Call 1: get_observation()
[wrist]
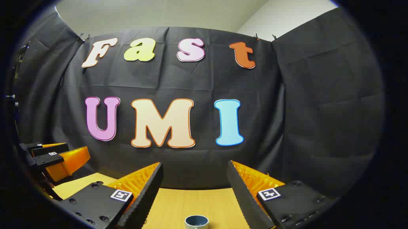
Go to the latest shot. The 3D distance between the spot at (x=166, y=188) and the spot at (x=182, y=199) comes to 15.4 centimeters.
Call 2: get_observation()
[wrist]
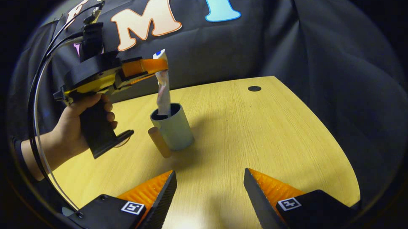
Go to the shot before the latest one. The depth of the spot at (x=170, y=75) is 75.8 centimeters.
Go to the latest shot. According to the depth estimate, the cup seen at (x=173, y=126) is 27.9 centimeters from the camera.
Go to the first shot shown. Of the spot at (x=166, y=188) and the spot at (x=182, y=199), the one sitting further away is the spot at (x=166, y=188).
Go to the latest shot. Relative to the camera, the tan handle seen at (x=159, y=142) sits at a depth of 25.1 centimeters.
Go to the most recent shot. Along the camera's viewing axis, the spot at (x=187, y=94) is 61.0 centimeters out.
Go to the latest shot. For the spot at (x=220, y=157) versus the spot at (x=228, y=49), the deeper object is the spot at (x=228, y=49).
